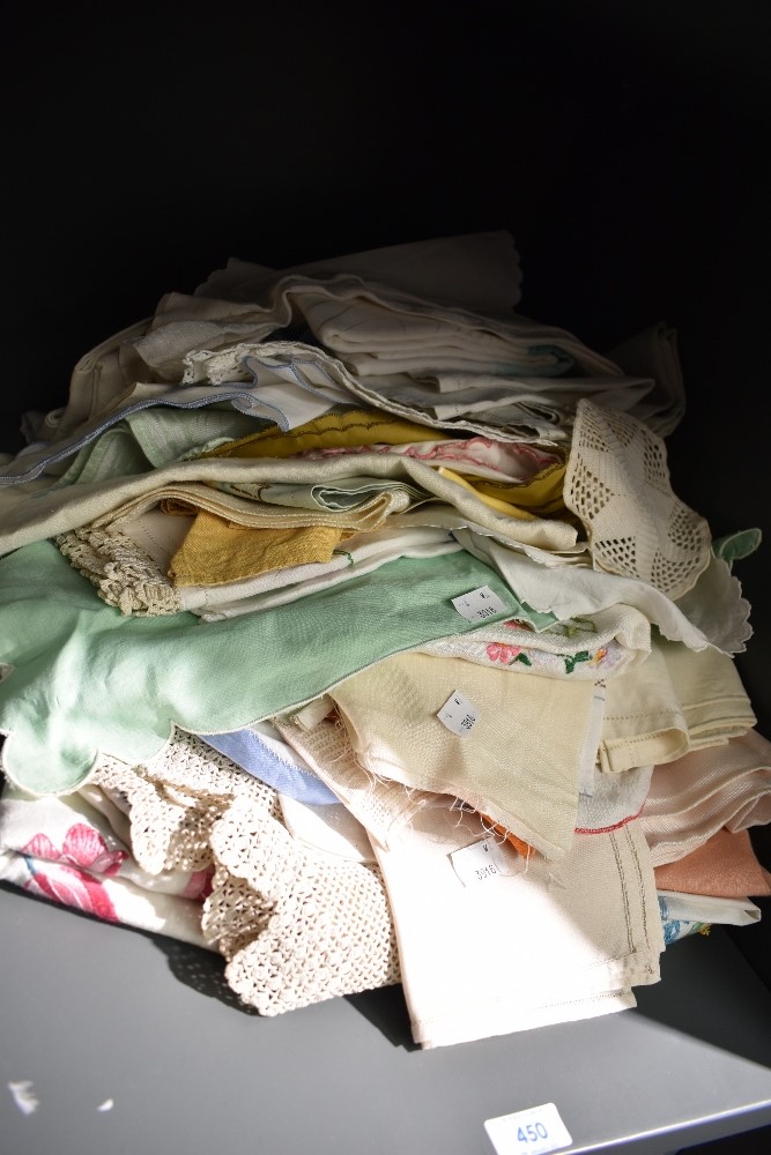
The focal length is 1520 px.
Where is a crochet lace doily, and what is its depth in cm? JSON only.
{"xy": [258, 879], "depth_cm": 97.2}
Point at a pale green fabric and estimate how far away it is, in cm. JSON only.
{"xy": [154, 440], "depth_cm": 105.9}
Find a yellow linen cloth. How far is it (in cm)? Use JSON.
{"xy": [486, 754], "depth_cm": 99.6}
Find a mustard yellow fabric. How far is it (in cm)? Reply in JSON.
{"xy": [326, 434], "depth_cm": 105.3}
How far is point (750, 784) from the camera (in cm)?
108.9
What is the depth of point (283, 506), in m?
1.015
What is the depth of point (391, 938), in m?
1.005
